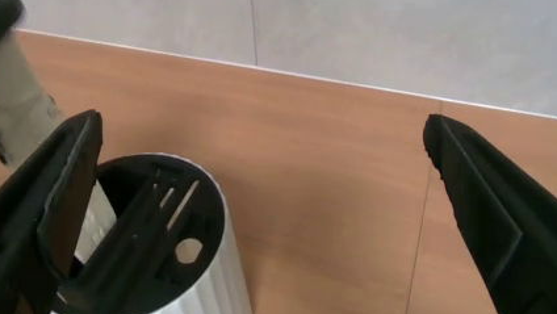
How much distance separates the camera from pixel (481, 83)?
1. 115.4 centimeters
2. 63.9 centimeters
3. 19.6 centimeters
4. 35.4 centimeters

2

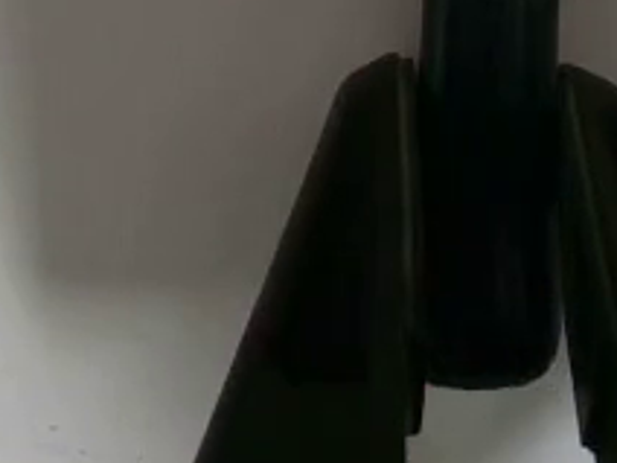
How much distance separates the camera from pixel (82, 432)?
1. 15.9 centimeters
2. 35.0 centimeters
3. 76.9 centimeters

1

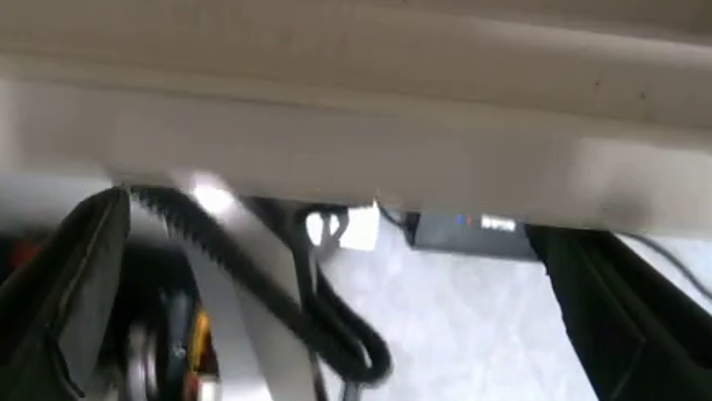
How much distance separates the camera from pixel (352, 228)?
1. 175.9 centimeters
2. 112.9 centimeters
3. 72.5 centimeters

3

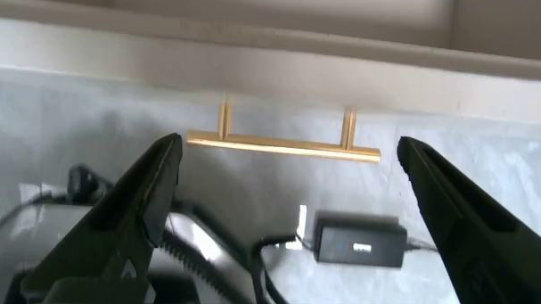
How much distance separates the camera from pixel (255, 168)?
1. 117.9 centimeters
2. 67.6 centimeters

2

